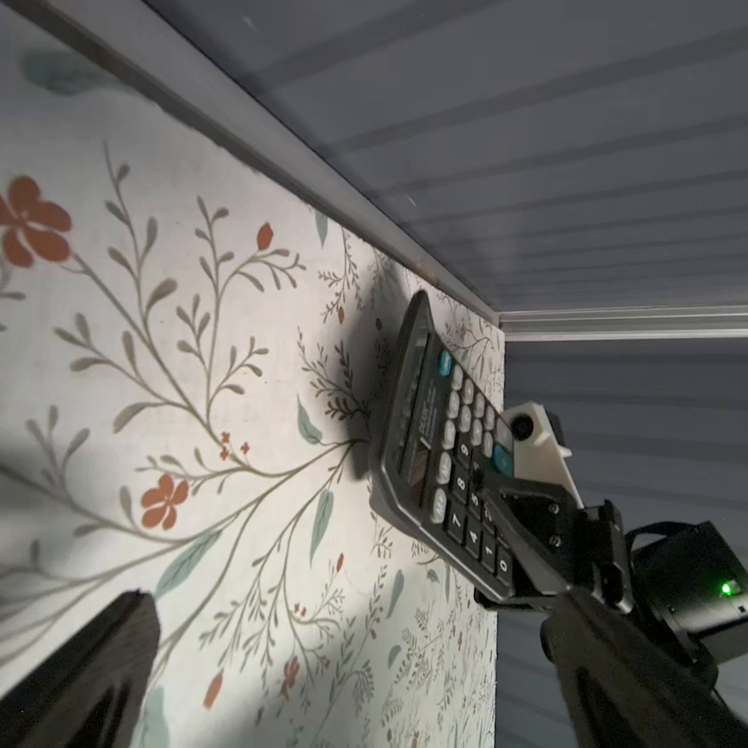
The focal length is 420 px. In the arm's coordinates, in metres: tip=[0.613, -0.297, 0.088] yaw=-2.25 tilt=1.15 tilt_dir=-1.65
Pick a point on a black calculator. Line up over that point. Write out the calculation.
Black calculator: at (446, 442)
Where the gripper would land: (166, 563)
Offset right in the image ≈ 0.136 m
Offset up in the image ≈ 0.024 m
Image right, in the arm's axes = (cos(yaw), sin(yaw)) = (cos(-2.25), sin(-2.25)) = (-0.628, -0.778)
Image up, in the arm's axes = (-sin(yaw), cos(yaw)) = (0.778, -0.628)
Move = offset right × image right + offset up × image up = 0.136 × (-0.628, -0.778) + 0.024 × (0.778, -0.628) = (-0.067, -0.121) m
Target = tip + move = (0.613, -0.297) + (-0.067, -0.121) = (0.546, -0.418) m
Distance to move = √((-0.067)² + (-0.121)²) = 0.138 m
Lined up before moving (within 0.02 m)? 0.138 ≥ 0.02, so no
